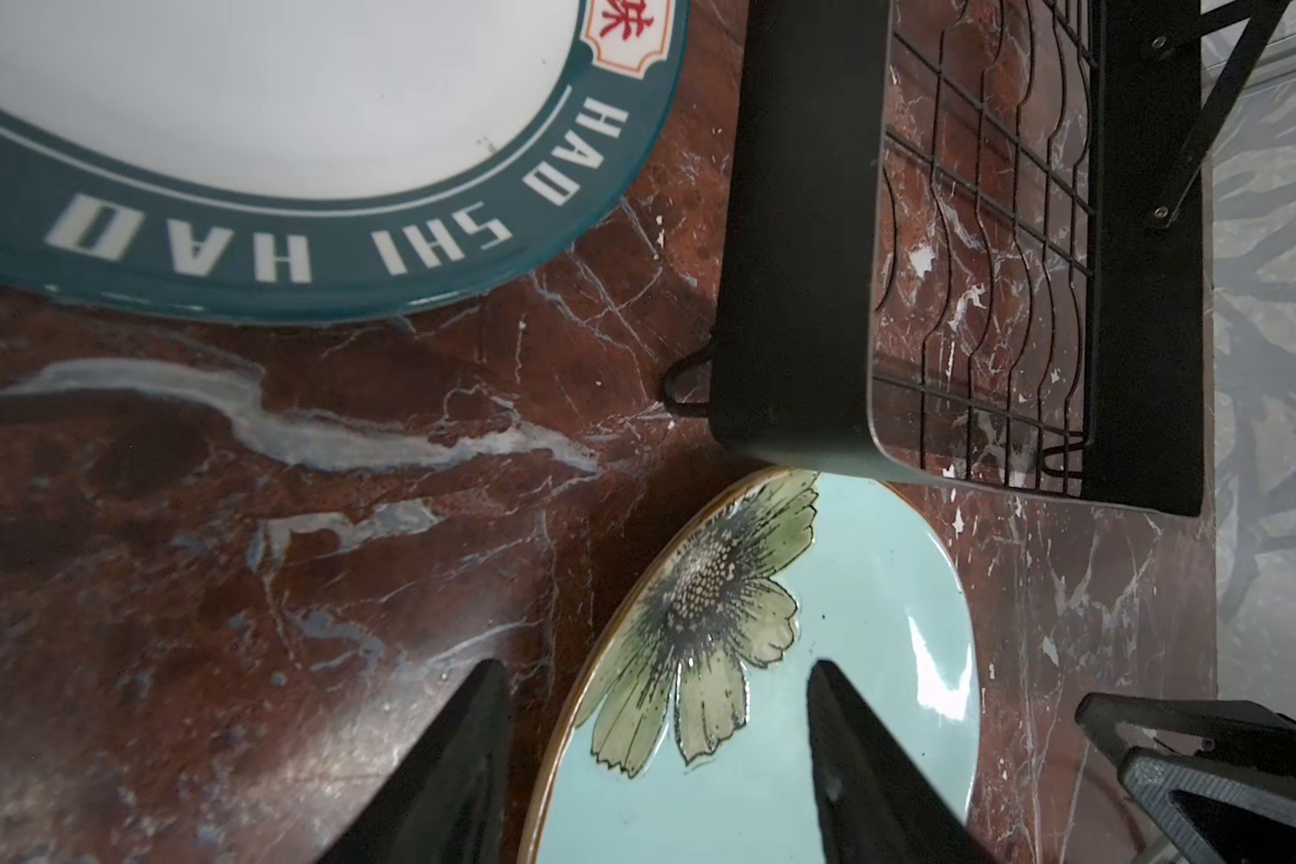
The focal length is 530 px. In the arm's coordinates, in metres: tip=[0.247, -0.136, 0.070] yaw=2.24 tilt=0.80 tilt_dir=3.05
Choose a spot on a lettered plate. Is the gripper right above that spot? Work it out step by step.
Lettered plate: pixel (237, 121)
Going straight down, the gripper lands at: (539, 605)
Error right in the image: about -0.069 m
Error up in the image: about 0.102 m
Image right, in the arm's axes = (cos(yaw), sin(yaw)) = (cos(2.24), sin(2.24)) = (-0.620, 0.784)
Image up, in the arm's axes = (-sin(yaw), cos(yaw)) = (-0.784, -0.620)
Move = error right * image right + error up * image up = -0.069 * (-0.620, 0.784) + 0.102 * (-0.784, -0.620) = (-0.037, -0.117) m
Goal = tip + move = (0.247, -0.136) + (-0.037, -0.117) = (0.210, -0.253) m
Length of the move = sqrt((-0.037)^2 + (-0.117)^2) = 0.123 m
Lined up (within 0.02 m)? 0.123 >= 0.02, so no
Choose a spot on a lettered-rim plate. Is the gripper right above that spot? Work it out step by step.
Lettered-rim plate: pixel (38, 215)
Going straight down, the gripper lands at: (539, 605)
Error right in the image: about -0.091 m
Error up in the image: about 0.076 m
Image right, in the arm's axes = (cos(yaw), sin(yaw)) = (cos(2.24), sin(2.24)) = (-0.620, 0.784)
Image up, in the arm's axes = (-sin(yaw), cos(yaw)) = (-0.784, -0.620)
Move = error right * image right + error up * image up = -0.091 * (-0.620, 0.784) + 0.076 * (-0.784, -0.620) = (-0.003, -0.118) m
Goal = tip + move = (0.247, -0.136) + (-0.003, -0.118) = (0.244, -0.254) m
Length of the move = sqrt((-0.003)^2 + (-0.118)^2) = 0.118 m
Lined up (within 0.02 m)? 0.118 >= 0.02, so no
